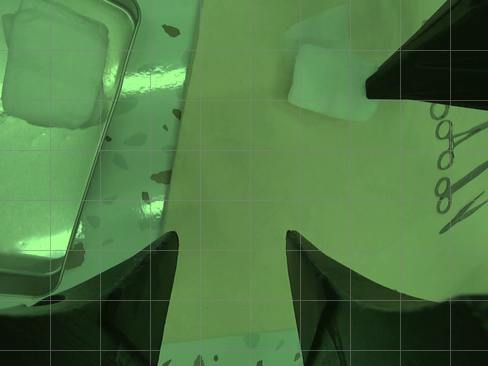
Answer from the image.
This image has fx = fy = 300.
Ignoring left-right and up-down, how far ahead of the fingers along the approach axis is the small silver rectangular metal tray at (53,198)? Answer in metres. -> 0.051
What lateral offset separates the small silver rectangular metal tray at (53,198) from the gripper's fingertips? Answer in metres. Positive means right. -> -0.129
